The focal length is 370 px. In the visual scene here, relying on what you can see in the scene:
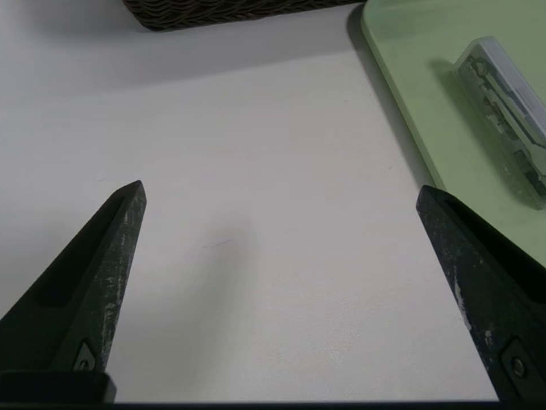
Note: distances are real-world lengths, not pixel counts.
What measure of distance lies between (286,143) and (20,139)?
0.182 metres

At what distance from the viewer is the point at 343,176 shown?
0.826 feet

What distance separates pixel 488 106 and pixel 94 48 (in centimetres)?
29.6

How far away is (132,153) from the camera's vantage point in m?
0.243

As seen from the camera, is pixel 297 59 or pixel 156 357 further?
pixel 297 59

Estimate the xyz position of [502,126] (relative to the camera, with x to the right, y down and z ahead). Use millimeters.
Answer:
(160, -55, 265)

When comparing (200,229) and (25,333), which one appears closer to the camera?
(25,333)

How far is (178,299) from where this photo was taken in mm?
210

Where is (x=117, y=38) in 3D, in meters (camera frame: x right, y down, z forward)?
(-0.122, -0.130, 0.280)

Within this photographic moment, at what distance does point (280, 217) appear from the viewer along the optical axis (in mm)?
236

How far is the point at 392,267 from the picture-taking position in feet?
0.757

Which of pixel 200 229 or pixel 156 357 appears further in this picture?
pixel 200 229

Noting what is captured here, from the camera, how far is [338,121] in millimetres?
269

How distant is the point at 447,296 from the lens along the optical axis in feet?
0.745

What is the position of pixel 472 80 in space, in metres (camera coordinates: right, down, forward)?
(0.146, -0.092, 0.277)

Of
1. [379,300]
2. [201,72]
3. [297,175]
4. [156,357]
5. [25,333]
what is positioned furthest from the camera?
[201,72]

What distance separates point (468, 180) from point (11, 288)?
29.8 cm

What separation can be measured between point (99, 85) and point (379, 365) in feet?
0.865

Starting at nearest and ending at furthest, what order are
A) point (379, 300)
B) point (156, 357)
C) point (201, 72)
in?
point (156, 357), point (379, 300), point (201, 72)

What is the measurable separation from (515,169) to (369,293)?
14.1cm

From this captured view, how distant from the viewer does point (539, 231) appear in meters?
0.247

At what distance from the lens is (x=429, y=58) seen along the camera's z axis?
297mm
